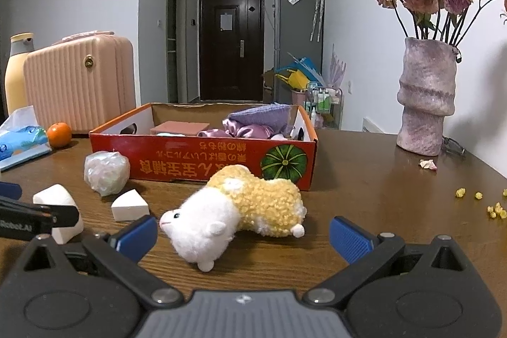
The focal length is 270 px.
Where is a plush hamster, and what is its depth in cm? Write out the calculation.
Location: (235, 201)
Opposite edges: (168, 237), (298, 188)
Span in the image = √((298 − 168)² + (237 − 188)²) = 139 px
Real span ≈ 12.9 cm
Distance from the camera = focal length × real span / span in the image = 270 × 12.9 / 139 = 25.1 cm
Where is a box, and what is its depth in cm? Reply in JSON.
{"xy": [155, 157], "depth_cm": 35.0}
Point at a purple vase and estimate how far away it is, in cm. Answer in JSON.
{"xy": [426, 93], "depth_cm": 42.3}
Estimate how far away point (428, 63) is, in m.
0.403
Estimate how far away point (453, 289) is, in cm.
4.6
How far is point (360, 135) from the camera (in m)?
0.589
